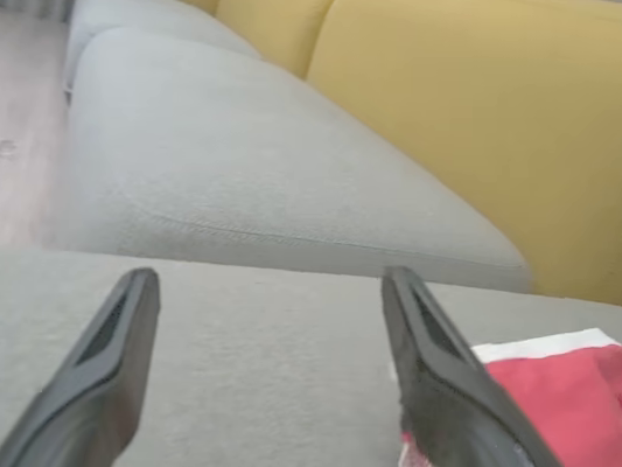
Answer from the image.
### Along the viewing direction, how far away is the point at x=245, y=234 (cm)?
57.4 cm

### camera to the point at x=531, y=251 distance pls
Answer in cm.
82.5 cm

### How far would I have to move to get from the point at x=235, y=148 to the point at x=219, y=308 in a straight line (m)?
0.391 m

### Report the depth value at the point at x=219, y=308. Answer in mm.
333 mm

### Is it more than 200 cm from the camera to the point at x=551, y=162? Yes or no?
no

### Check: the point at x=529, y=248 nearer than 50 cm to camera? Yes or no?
no

